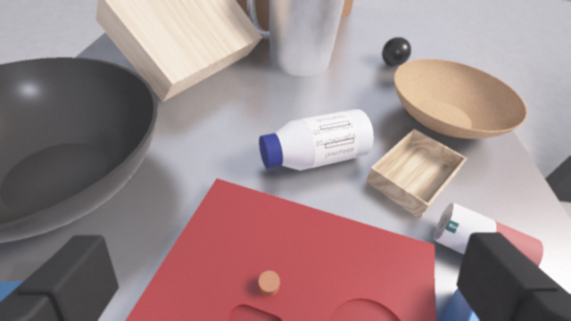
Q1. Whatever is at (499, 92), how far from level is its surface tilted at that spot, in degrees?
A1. 58

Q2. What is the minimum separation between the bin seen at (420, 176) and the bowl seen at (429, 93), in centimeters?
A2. 1.1

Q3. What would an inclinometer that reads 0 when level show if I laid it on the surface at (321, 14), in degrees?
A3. 88

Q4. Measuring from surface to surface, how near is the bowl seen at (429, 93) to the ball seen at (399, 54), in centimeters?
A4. 3.9

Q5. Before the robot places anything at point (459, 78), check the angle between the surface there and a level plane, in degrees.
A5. 50

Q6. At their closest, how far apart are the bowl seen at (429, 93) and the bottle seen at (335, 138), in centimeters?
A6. 6.1

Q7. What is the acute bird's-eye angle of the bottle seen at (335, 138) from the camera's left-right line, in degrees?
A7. 20

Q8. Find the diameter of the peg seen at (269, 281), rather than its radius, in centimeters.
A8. 1.3

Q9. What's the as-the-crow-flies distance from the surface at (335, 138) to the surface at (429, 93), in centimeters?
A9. 19.4

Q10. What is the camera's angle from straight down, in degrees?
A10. 44

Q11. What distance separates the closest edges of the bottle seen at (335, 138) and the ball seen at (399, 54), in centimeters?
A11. 16.6

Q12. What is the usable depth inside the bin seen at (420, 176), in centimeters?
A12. 1.8

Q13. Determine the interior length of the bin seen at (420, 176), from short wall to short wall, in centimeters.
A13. 7.7

